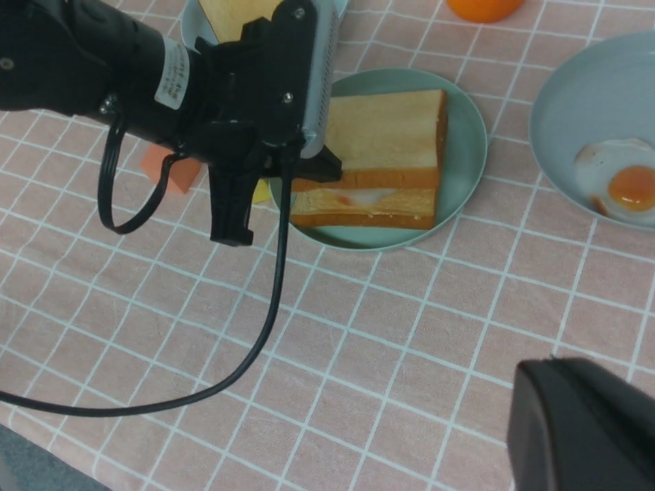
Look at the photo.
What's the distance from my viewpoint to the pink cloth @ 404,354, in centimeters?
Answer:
45.3 cm
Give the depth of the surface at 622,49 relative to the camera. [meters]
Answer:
0.519 m
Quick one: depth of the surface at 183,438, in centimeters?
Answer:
46.4 cm
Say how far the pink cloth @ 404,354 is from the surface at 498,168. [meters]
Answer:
0.173 m
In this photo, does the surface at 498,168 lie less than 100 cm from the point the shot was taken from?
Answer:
Yes
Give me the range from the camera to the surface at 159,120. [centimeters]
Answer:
33.7 cm
